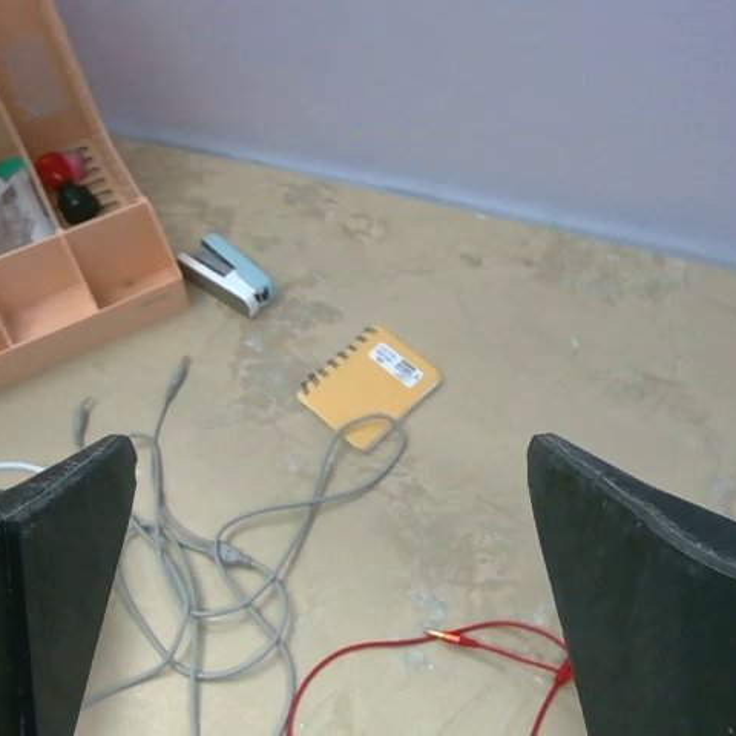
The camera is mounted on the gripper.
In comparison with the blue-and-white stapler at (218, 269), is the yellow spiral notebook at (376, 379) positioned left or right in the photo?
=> right
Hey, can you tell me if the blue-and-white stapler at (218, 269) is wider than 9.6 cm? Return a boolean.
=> false
